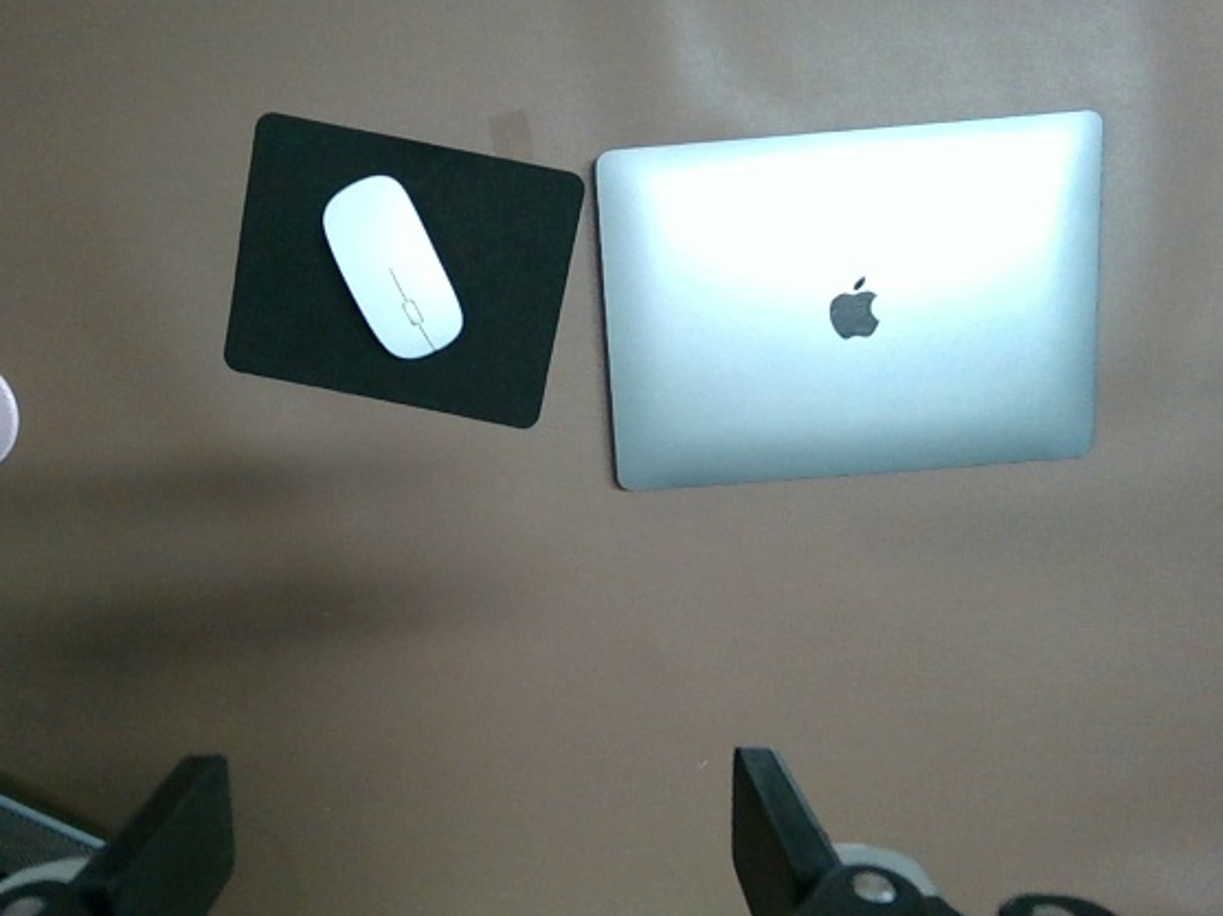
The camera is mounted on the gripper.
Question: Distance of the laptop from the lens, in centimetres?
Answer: around 52.2 cm

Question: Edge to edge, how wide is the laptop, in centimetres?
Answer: around 20.8 cm

